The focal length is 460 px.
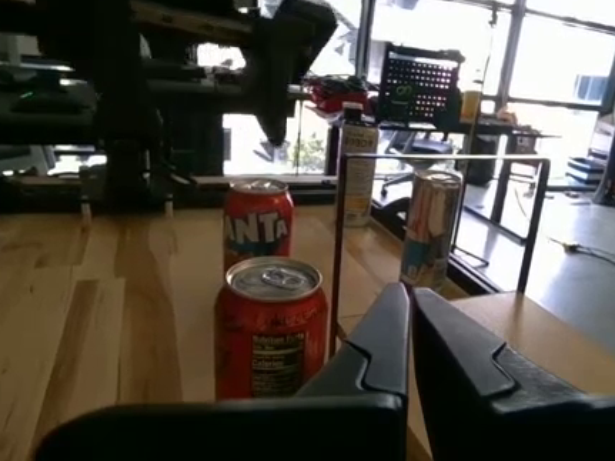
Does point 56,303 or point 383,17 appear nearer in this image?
point 56,303

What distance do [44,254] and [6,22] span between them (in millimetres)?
372

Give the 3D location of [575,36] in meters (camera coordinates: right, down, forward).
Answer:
(2.441, -1.780, 3.891)

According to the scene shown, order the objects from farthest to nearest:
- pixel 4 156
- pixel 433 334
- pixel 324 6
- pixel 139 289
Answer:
pixel 4 156 > pixel 139 289 > pixel 324 6 > pixel 433 334

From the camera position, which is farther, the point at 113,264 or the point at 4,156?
the point at 4,156

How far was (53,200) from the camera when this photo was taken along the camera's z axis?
697 millimetres

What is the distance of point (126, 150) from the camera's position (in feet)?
2.25

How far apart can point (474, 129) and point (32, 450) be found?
2.60 meters

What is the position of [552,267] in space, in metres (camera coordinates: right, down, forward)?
(1.539, 0.235, 2.723)

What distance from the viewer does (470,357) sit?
0.07 metres

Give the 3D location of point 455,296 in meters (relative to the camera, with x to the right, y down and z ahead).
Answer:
(0.171, 0.076, 0.517)

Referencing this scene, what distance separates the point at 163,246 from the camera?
24.07 inches

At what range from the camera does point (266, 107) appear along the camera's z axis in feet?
0.95

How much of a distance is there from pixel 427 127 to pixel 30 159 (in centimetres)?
198.8

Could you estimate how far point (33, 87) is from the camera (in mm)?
1257

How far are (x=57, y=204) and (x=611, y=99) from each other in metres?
4.92

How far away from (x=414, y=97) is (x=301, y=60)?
7.506ft

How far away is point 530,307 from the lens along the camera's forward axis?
40.6cm

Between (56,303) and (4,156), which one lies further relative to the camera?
(4,156)

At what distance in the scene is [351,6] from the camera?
11.057 ft

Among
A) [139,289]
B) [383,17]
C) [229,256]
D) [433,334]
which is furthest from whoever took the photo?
[383,17]

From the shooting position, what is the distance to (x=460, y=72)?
2.45 meters

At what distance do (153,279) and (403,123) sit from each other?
2187 millimetres
